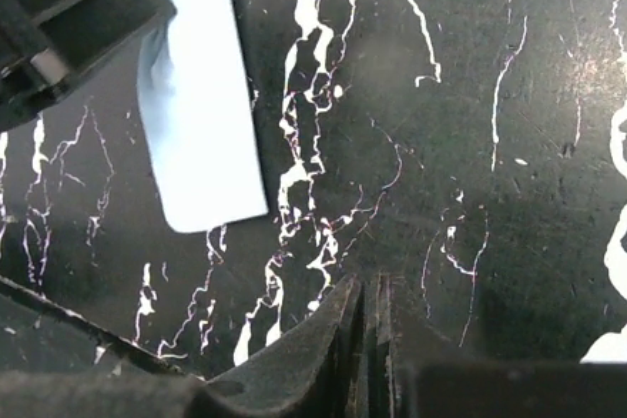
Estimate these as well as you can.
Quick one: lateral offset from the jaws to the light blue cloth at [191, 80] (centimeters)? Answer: Left 8.2 cm
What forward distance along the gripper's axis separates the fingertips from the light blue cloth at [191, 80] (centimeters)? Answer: 12.7 cm
